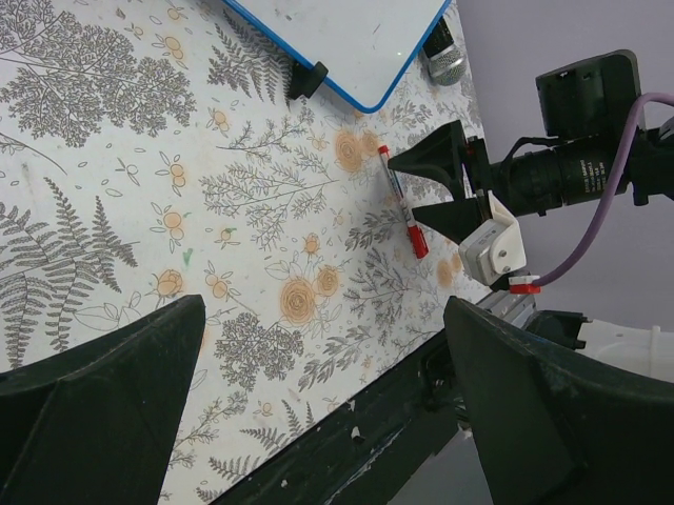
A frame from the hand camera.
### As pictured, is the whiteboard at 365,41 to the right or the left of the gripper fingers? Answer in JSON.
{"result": "right"}

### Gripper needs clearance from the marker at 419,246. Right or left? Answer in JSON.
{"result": "left"}

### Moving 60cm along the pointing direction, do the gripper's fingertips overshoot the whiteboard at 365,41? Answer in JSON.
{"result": true}

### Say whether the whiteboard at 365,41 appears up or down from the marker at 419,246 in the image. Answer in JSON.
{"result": "up"}

